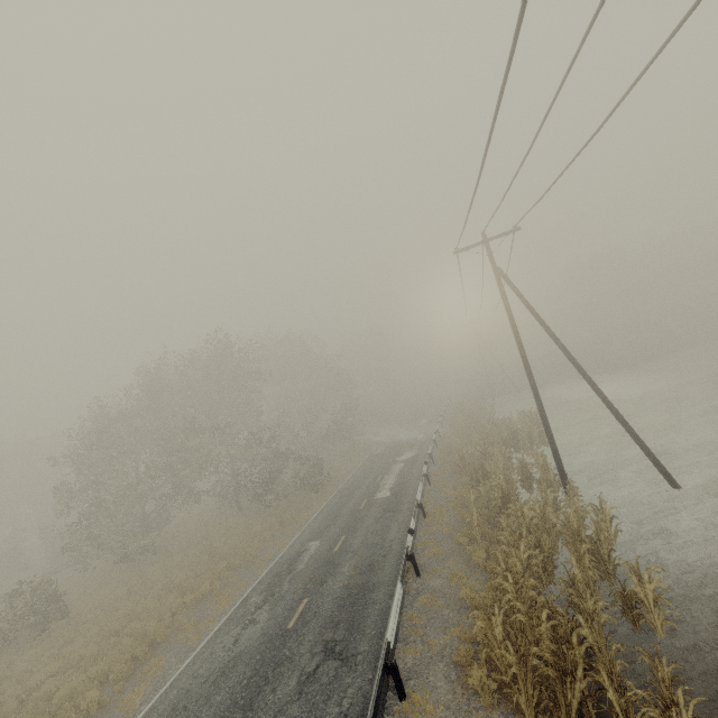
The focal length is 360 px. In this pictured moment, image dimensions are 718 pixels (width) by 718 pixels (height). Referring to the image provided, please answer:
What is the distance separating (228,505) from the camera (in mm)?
34250

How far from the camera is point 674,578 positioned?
9.86m

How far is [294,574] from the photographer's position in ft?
52.1

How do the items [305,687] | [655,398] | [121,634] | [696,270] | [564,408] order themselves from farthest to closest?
[696,270] > [564,408] > [655,398] > [121,634] > [305,687]

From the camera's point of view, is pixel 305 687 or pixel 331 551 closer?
pixel 305 687

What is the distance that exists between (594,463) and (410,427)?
29.9 m

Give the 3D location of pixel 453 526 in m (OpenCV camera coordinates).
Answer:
(4.19, 7.41, 15.85)

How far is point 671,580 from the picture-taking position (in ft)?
32.2

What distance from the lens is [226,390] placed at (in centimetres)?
2961

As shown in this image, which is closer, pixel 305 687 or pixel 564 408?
pixel 305 687

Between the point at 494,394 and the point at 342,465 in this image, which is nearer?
the point at 342,465

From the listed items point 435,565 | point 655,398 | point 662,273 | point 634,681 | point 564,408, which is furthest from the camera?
point 662,273

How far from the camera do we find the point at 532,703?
7.11 meters

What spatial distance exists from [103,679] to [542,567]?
1587 cm

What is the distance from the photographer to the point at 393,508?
2033 centimetres

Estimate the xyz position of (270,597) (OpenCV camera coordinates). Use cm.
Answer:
(-358, 969, 1459)

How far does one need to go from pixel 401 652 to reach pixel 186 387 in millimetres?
24015

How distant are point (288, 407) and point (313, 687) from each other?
34819 millimetres

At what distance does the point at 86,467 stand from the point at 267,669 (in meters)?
20.2
